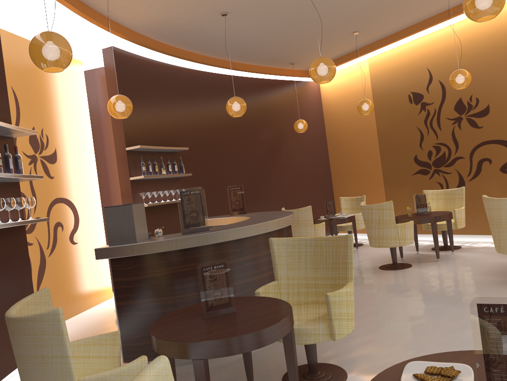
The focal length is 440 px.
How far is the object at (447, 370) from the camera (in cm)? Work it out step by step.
Edges: (440, 372), (456, 372)
Actual span ≈ 6.0 cm
Span in the image = 456 − 440 = 16 px
Distance from the camera = focal length × actual span ÷ span in the image = 440 × 6.0 ÷ 16 = 165.0 cm
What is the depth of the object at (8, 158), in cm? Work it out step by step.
Edges: (5, 144), (9, 173)
Actual span ≈ 27.0 cm
Span in the image = √((9 − 5)² + (173 − 144)²) = 29 px
Distance from the camera = focal length × actual span ÷ span in the image = 440 × 27.0 ÷ 29 = 409.7 cm
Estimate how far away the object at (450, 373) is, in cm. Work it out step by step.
Edges: (441, 370), (458, 375)
Actual span ≈ 6.1 cm
Span in the image = √((458 − 441)² + (375 − 370)²) = 18 px
Distance from the camera = focal length × actual span ÷ span in the image = 440 × 6.1 ÷ 18 = 149.1 cm
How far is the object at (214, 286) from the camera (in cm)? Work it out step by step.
Edges: (212, 262), (220, 315)
Actual span ≈ 32.8 cm
Span in the image = √((220 − 212)² + (315 − 262)²) = 54 px
Distance from the camera = focal length × actual span ÷ span in the image = 440 × 32.8 ÷ 54 = 267.3 cm
